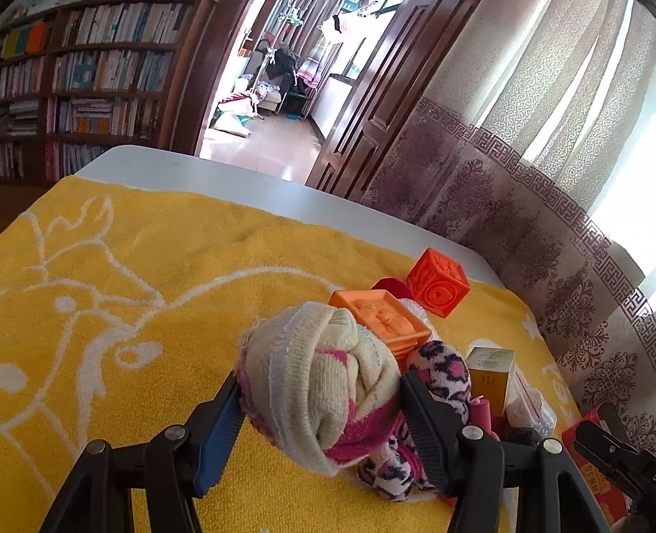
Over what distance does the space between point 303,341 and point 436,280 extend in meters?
0.250

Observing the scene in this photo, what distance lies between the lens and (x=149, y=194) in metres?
0.268

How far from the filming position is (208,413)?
0.078 meters

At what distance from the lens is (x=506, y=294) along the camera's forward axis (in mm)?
456

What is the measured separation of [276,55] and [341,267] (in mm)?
4365

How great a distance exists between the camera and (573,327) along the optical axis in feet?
1.411

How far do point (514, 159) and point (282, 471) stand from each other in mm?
658

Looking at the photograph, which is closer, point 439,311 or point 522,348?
point 439,311

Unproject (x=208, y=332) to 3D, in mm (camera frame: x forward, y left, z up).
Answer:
(183, 82, -43)

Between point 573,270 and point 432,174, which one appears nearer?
point 573,270

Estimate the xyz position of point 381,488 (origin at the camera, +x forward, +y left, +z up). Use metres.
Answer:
(0.124, -0.031, -0.121)

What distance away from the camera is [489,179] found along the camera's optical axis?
0.526m

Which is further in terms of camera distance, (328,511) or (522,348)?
(522,348)

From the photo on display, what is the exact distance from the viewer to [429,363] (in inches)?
6.38

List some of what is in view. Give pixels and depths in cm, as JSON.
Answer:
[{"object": "rolled cream-and-pink sock", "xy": [319, 382], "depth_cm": 8.3}, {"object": "larger orange block", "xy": [385, 316], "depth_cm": 18.6}, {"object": "white counter", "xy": [206, 179], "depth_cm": 36.0}]

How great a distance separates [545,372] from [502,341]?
0.372 ft

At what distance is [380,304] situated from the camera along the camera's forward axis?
0.206 meters

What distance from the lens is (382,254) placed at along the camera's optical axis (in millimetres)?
376
